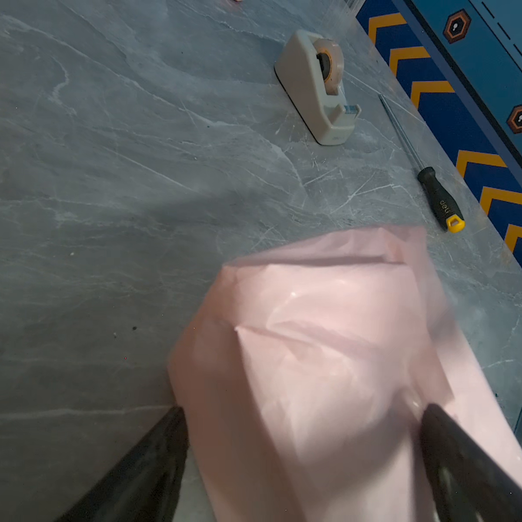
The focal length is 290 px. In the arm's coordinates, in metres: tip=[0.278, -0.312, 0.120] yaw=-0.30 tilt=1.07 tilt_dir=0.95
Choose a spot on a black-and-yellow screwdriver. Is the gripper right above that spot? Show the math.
Black-and-yellow screwdriver: at (447, 212)
Where the gripper would land: (302, 425)
Gap right in the picture ≈ 0.282 m
Gap up in the picture ≈ 0.245 m
Picture right, in the arm's axes = (cos(yaw), sin(yaw)) = (cos(-0.30), sin(-0.30)) = (0.955, -0.296)
Picture up, in the arm's axes = (-sin(yaw), cos(yaw)) = (0.296, 0.955)
Move = gap right × picture right + gap up × picture up = 0.282 × (0.955, -0.296) + 0.245 × (0.296, 0.955) = (0.342, 0.151) m
New position = tip + move = (0.278, -0.312) + (0.342, 0.151) = (0.620, -0.161) m
Length of the move = √(0.342² + 0.151²) = 0.374 m
Lined up (within 0.02 m)? 0.374 ≥ 0.02, so no
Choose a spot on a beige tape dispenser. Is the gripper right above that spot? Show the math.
Beige tape dispenser: at (311, 62)
Where the gripper would land: (302, 425)
Gap right in the picture ≈ 0.047 m
Gap up in the picture ≈ 0.332 m
Picture right, in the arm's axes = (cos(yaw), sin(yaw)) = (cos(-0.30), sin(-0.30)) = (0.955, -0.296)
Picture up, in the arm's axes = (-sin(yaw), cos(yaw)) = (0.296, 0.955)
Move = gap right × picture right + gap up × picture up = 0.047 × (0.955, -0.296) + 0.332 × (0.296, 0.955) = (0.143, 0.303) m
New position = tip + move = (0.278, -0.312) + (0.143, 0.303) = (0.421, -0.009) m
Length of the move = √(0.143² + 0.303²) = 0.335 m
Lined up (within 0.02 m)? 0.335 ≥ 0.02, so no
